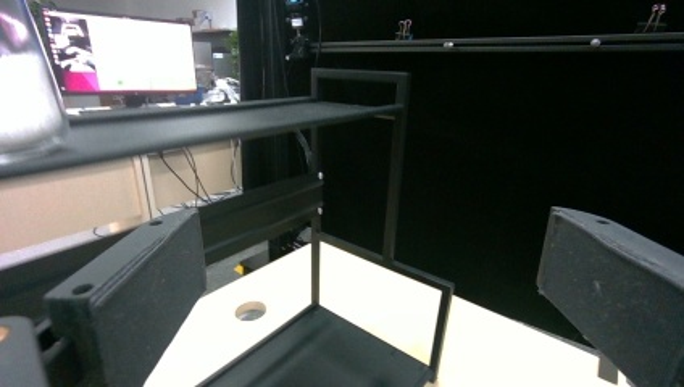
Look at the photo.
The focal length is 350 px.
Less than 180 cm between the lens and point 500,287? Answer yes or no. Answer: Yes
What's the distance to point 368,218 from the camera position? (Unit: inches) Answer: 54
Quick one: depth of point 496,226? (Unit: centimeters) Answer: 108
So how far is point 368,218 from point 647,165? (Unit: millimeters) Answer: 847
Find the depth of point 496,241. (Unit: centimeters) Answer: 109
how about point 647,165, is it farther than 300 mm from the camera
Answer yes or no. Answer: Yes
